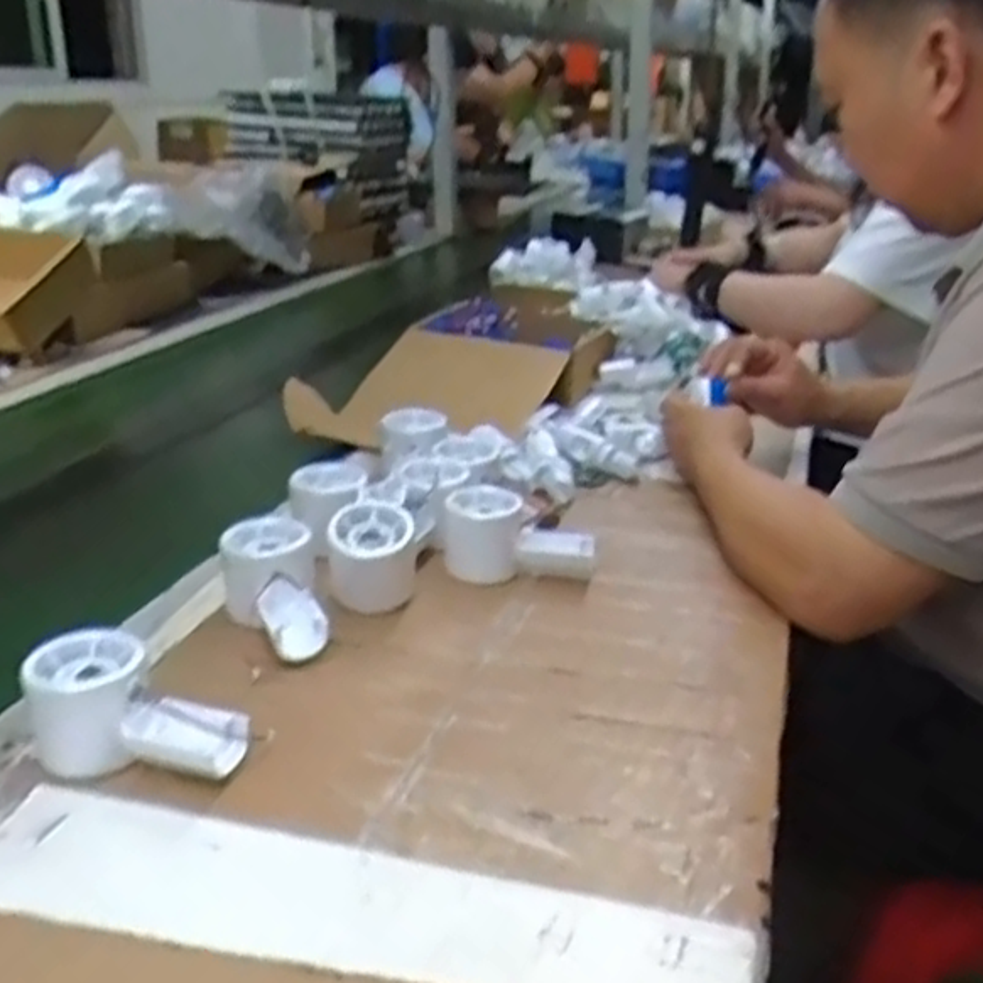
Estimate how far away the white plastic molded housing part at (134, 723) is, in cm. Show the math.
Edge pixels: (29, 713), (249, 717)
Actual size ≈ 11.7 cm
Size in the image = √((249 − 29)² + (717 − 713)²) = 220 px
Focal length ≈ 1040 px
Distance from the camera = focal length × actual size ÷ size in the image = 1040 × 11.7 ÷ 220 = 55.3 cm
